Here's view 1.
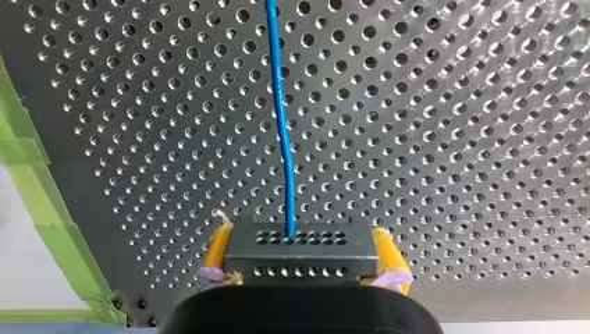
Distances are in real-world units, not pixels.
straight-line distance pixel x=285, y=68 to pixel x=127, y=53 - 11.1 centimetres.
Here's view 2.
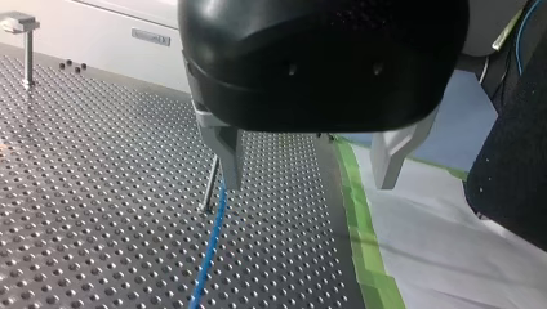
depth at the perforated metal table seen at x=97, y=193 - 46.2 centimetres.
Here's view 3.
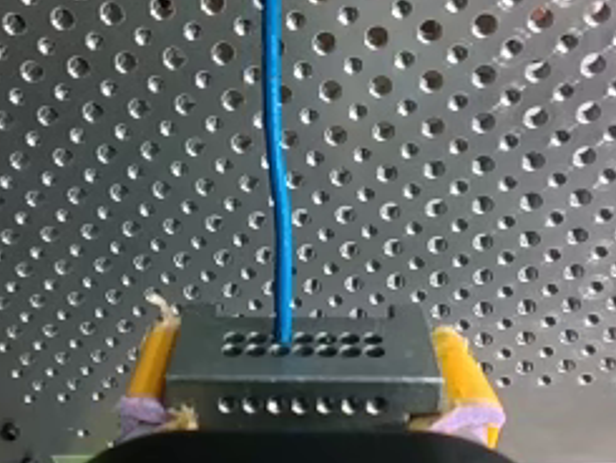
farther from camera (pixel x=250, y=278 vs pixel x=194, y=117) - Pixel x=250, y=278.
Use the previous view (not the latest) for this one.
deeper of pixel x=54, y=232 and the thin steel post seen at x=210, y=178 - The thin steel post seen at x=210, y=178.
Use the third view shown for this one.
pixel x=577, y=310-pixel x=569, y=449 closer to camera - Pixel x=577, y=310.
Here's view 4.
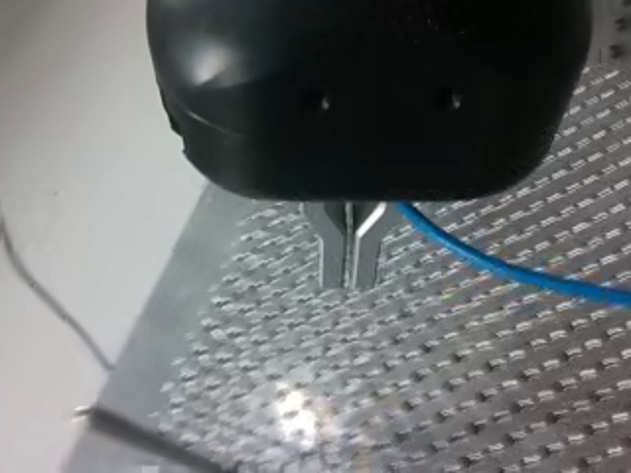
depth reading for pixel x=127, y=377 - 42.5 centimetres.
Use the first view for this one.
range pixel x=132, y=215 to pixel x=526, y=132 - 33.1 centimetres.
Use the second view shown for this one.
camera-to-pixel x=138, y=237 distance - 42.2 centimetres.
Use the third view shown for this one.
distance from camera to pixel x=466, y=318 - 37.0 centimetres.
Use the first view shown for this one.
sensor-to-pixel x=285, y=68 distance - 29.3 centimetres.
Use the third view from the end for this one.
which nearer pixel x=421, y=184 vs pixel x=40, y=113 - Pixel x=40, y=113.
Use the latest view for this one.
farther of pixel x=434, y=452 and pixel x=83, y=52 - Pixel x=83, y=52.
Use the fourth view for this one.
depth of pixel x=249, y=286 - 43.9 centimetres.
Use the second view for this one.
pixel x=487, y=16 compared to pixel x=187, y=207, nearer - Pixel x=187, y=207.
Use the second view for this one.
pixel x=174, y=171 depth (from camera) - 55.0 centimetres.
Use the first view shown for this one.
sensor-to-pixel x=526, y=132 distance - 30.3 centimetres.
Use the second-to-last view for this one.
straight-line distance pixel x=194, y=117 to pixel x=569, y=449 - 27.5 centimetres.
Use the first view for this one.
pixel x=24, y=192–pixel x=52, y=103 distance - 10.5 centimetres.
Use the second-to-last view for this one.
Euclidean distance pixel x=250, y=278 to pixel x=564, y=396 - 17.6 centimetres.
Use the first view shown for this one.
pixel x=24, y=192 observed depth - 37.6 centimetres.
